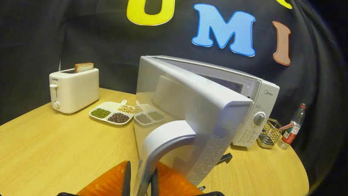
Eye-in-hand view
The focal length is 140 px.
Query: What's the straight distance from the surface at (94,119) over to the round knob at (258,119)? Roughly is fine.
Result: Looks like 52 centimeters.
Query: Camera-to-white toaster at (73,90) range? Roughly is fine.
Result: Approximately 41 centimeters.
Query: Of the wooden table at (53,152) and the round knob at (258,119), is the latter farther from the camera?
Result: Yes
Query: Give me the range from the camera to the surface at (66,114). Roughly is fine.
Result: About 40 centimeters.
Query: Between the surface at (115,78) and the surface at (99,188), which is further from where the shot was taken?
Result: the surface at (115,78)
